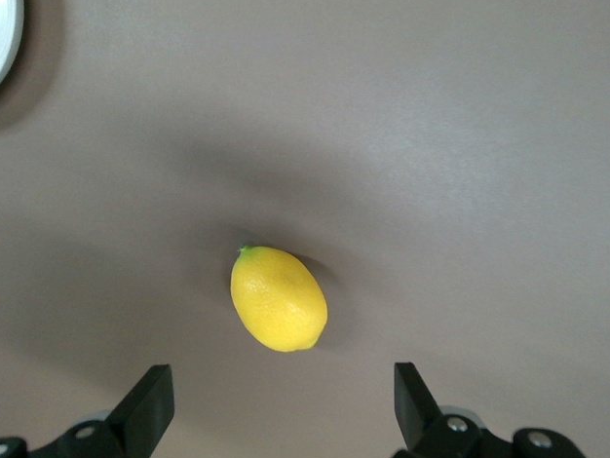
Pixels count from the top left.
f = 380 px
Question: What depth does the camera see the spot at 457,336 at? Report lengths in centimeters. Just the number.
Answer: 32

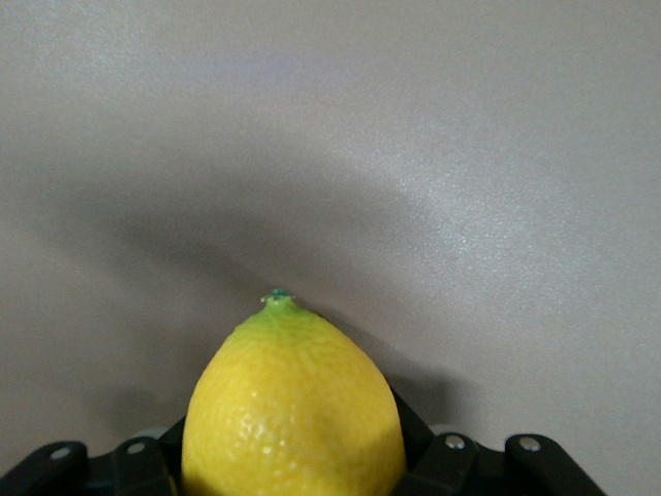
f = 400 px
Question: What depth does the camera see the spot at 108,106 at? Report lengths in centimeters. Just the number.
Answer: 14

